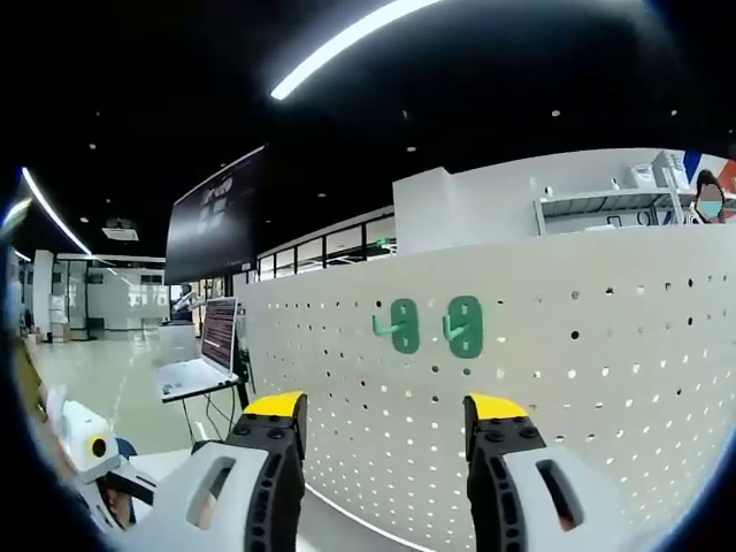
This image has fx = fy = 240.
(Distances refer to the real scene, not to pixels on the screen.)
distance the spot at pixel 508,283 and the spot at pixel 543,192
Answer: Around 257.1 cm
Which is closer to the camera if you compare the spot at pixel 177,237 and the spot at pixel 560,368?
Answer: The spot at pixel 560,368
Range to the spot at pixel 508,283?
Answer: Around 14.6 cm
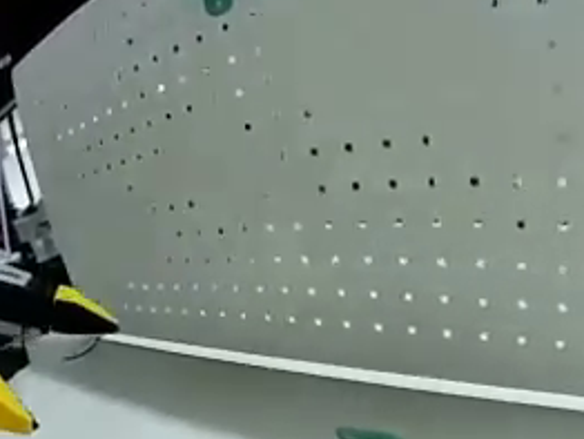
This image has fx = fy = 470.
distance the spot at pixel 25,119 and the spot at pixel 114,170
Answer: Around 19.1 cm
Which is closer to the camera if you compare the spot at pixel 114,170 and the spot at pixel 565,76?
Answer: The spot at pixel 565,76
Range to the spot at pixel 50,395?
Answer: Around 45.1 cm
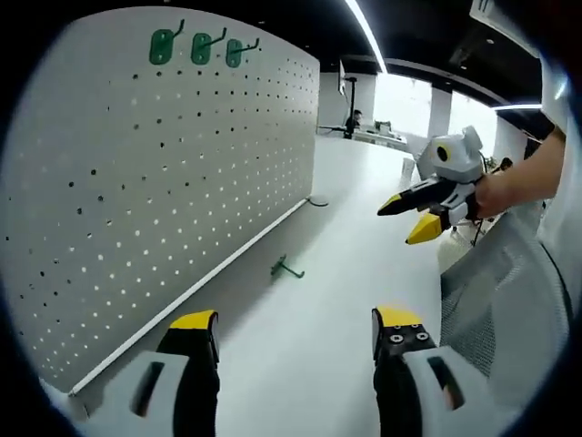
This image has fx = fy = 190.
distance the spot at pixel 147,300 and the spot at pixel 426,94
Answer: Around 596.0 cm
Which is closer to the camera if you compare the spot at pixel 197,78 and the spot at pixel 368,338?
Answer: The spot at pixel 197,78
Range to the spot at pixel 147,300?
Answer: Around 17.5 cm
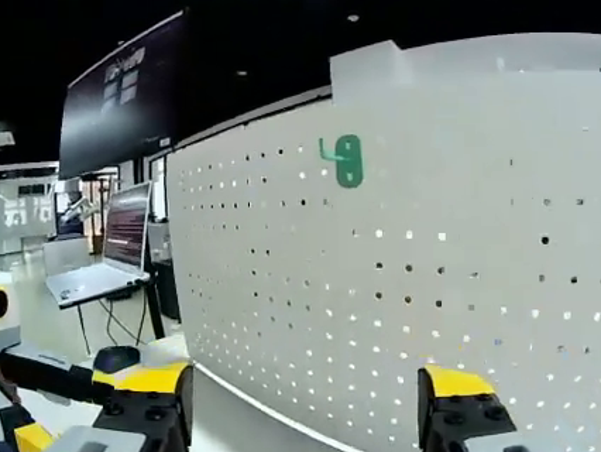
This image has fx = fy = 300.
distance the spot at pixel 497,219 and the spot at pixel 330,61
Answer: Around 322.2 cm
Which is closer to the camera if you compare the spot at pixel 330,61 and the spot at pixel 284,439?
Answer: The spot at pixel 284,439
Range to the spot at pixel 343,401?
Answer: Around 27.0 cm
